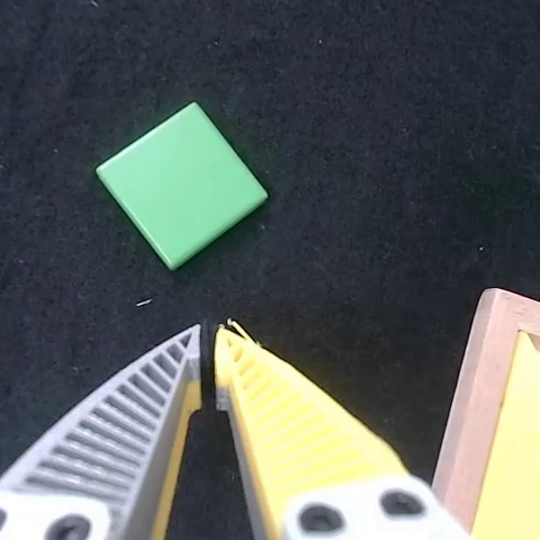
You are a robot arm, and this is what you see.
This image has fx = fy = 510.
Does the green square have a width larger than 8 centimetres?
no
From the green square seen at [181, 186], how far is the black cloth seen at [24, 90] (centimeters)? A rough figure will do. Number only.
5
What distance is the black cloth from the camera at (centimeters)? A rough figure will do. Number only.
15
